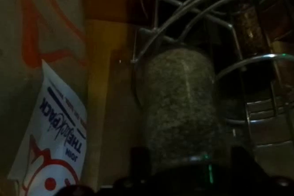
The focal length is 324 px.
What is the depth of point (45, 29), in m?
0.211
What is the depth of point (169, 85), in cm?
17.1
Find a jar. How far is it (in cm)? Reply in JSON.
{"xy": [182, 101], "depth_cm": 16.2}
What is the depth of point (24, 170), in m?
0.175
